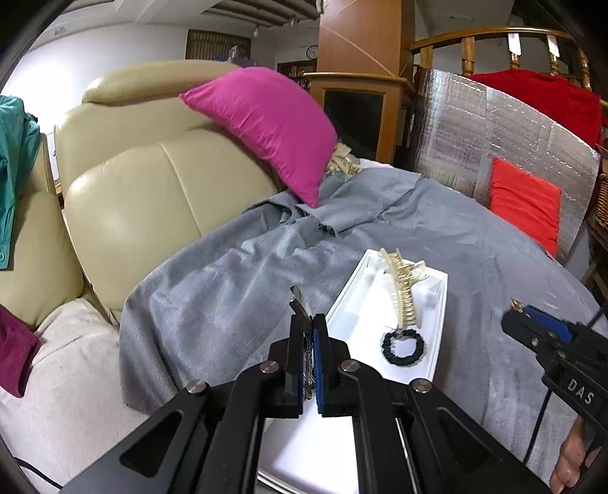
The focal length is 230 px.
### Locate the beige leather sofa with one point. If something is missing from the image, reply 'NOT_FOUND'.
(133, 190)

### How far is it from the spot at pixel (404, 326) over to the spot at pixel (123, 272)?
45.3 centimeters

### Does this frame include the magenta cushion? (Y/N)
Y

### Please report the distance between the lens and the black scrunchie. If something is missing from the image, reply 'NOT_FOUND'.
26.0 centimeters

### Find the depth of the grey cloth seen at (475, 247). If something is missing from the image, reply 'NOT_FOUND'.
50.2 centimeters

